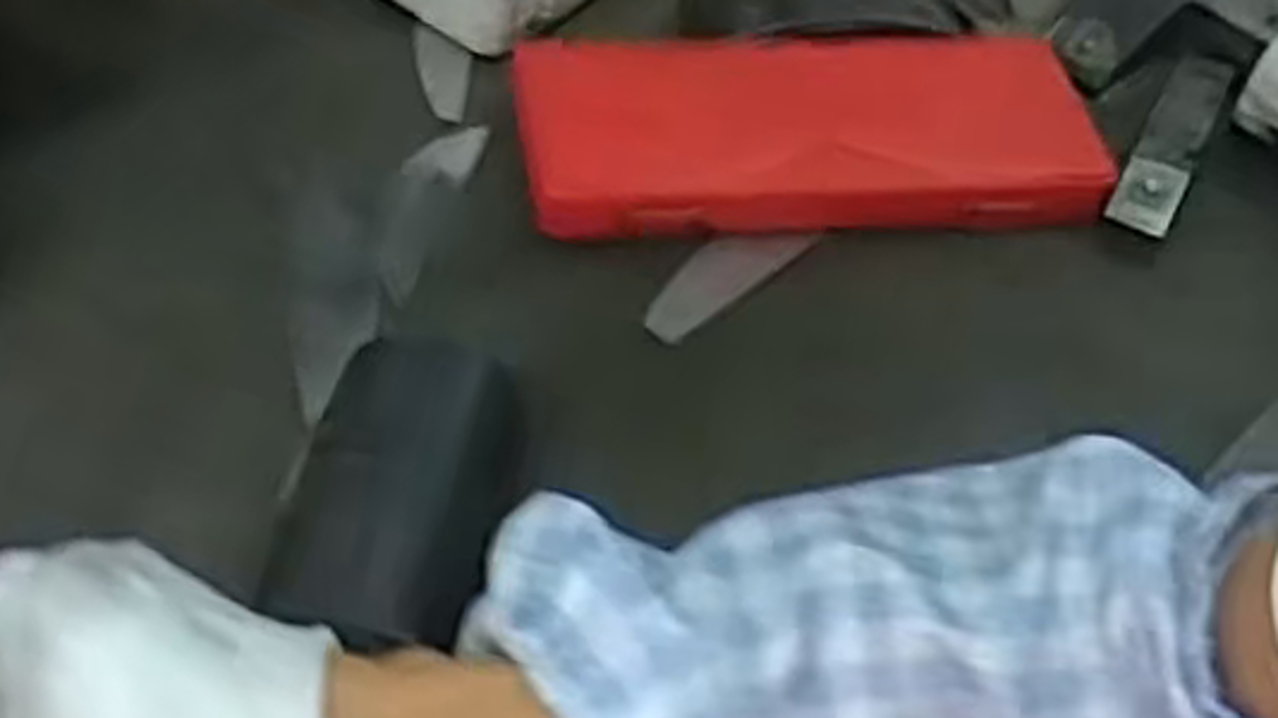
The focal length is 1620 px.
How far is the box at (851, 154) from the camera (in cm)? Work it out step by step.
Edges: (518, 146), (1103, 139)
Physical span ≈ 25.8 cm
Span in pixels = sqrt((1103 - 518)^2 + (146 - 139)^2) = 585 px
Distance from the camera = focal length * physical span / span in pixels = 1620 * 25.8 / 585 = 71.4 cm
